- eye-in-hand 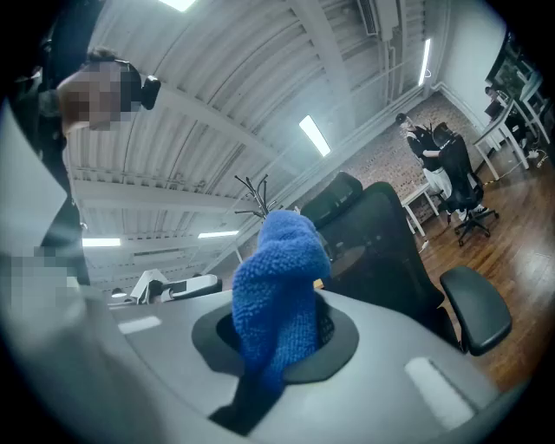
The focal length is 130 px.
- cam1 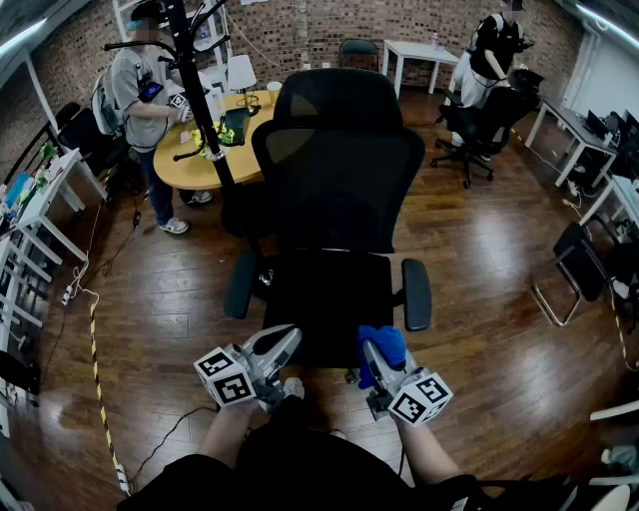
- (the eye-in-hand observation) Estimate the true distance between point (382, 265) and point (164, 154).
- 2.40 m
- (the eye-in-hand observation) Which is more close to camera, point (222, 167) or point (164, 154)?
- Point (164, 154)
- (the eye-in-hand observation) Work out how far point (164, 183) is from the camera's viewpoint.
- 1.70 m
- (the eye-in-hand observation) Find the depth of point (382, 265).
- 0.39 m
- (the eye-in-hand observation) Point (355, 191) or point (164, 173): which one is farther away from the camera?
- Point (164, 173)
